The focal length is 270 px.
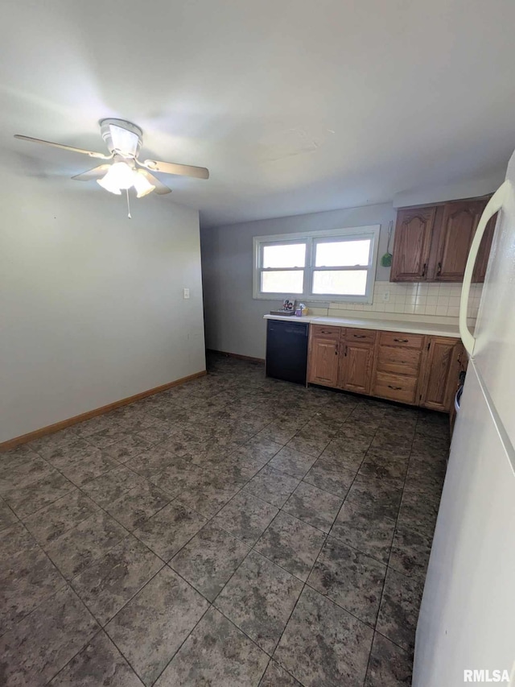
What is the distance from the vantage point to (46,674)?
0.99 meters

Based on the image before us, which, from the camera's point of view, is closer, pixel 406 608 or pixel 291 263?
pixel 406 608

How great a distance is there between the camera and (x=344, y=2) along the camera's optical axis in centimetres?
99

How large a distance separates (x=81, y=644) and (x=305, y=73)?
271cm

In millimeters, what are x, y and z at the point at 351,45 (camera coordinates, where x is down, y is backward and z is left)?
(-1291, -1164, -407)

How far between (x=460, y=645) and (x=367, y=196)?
3.50 m

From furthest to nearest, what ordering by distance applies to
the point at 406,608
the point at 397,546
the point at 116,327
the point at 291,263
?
the point at 291,263 → the point at 116,327 → the point at 397,546 → the point at 406,608

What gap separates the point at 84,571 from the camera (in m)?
1.34

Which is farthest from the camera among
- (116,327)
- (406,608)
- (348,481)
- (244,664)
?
(116,327)

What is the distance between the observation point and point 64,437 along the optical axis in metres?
2.46

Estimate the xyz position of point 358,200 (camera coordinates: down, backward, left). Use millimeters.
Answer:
(-1698, -3182, -1197)

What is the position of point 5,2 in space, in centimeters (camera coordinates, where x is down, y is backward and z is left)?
(-126, -100, 94)

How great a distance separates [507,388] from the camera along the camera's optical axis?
1.39 ft

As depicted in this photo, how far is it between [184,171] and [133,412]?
93.9 inches

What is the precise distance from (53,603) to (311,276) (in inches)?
154

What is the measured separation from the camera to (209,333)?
5.37 m

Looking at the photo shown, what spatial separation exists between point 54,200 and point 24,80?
115 centimetres

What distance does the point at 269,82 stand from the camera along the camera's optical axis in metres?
1.38

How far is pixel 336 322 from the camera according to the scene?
3.25 metres

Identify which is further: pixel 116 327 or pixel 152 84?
pixel 116 327

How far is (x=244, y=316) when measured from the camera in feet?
15.7

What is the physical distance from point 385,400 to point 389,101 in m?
2.72

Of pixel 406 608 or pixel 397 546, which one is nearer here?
pixel 406 608
